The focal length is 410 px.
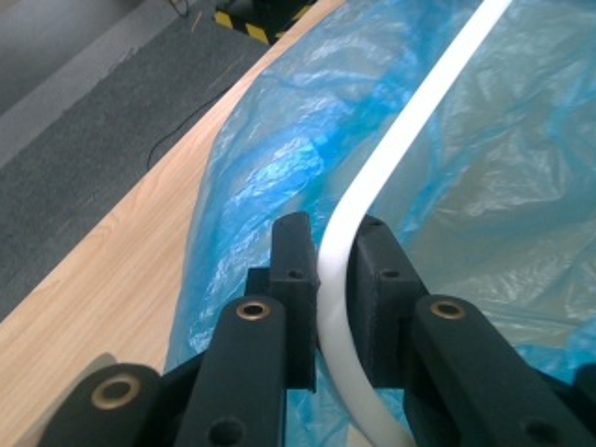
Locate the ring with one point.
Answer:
(393,159)

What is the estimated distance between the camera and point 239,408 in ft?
0.171

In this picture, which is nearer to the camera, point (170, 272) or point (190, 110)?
point (170, 272)

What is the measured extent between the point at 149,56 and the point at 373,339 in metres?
1.615

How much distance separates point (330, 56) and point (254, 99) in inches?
1.33

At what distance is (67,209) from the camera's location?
1194 millimetres

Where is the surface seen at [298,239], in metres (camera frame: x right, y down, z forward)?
(0.000, 0.004, 0.096)

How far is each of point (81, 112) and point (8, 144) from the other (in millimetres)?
260

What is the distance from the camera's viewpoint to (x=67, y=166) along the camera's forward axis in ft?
4.153

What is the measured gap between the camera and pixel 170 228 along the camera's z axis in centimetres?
47.3

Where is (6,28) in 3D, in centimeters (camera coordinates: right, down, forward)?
(-117.7, -78.6, 158.4)

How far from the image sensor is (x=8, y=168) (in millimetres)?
1277

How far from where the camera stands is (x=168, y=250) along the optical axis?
1.510 ft

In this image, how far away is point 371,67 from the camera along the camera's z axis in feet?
0.466

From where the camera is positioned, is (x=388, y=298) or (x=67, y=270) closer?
(x=388, y=298)

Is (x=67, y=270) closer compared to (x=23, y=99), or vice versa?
(x=67, y=270)

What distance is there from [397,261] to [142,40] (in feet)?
5.554

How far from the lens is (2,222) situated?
1190 mm
